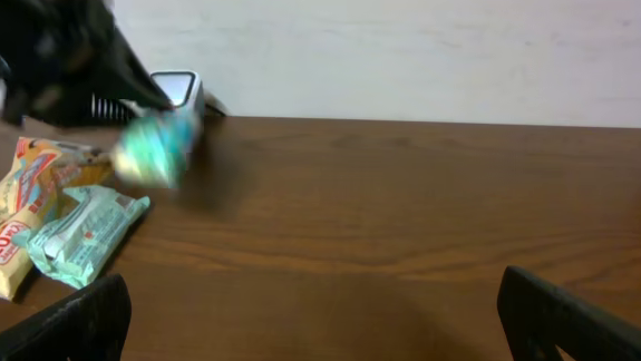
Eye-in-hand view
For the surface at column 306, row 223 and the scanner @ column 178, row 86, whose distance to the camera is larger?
The scanner @ column 178, row 86 lies farther out.

